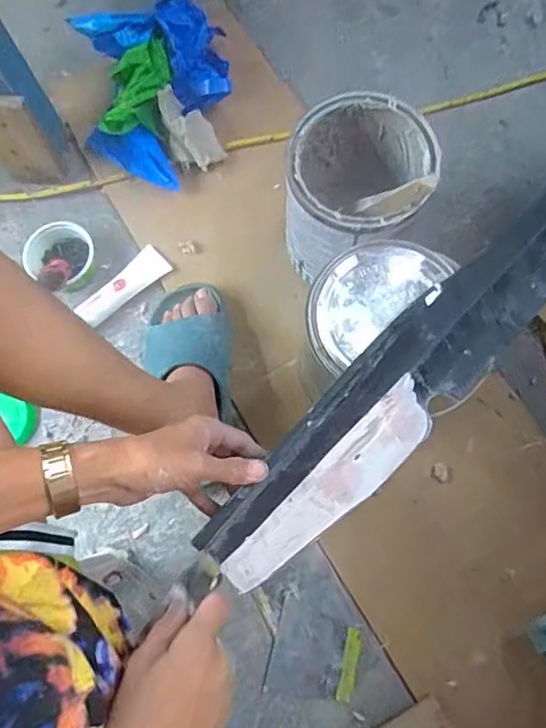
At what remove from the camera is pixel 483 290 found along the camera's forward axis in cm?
52.9

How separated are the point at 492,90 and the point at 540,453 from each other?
0.55 m

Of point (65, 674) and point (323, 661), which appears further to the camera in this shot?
point (323, 661)

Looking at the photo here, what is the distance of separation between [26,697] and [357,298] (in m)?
0.42

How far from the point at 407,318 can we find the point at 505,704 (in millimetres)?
459

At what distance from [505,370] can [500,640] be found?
1.079ft

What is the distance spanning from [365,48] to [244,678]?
2.973 ft

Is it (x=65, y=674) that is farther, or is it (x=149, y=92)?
(x=149, y=92)

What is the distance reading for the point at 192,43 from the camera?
2.667 feet

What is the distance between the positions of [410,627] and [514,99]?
29.97 inches

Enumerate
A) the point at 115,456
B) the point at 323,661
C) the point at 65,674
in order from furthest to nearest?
1. the point at 323,661
2. the point at 115,456
3. the point at 65,674

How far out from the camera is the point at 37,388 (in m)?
0.49

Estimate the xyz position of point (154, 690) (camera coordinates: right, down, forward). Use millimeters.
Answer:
(-74, 204, 352)

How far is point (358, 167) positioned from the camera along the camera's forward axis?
0.75m

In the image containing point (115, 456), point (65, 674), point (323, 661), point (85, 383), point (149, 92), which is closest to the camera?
point (65, 674)

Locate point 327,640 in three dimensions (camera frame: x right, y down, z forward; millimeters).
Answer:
(64, 328, 666)

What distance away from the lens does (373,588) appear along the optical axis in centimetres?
68.0

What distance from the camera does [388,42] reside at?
2.880ft

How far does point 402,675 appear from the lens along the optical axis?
0.65 meters

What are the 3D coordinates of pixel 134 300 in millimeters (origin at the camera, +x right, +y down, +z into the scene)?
(-192, -88, 781)

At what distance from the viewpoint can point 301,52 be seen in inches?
35.84

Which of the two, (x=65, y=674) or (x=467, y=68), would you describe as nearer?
(x=65, y=674)

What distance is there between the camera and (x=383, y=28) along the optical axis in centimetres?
88.7
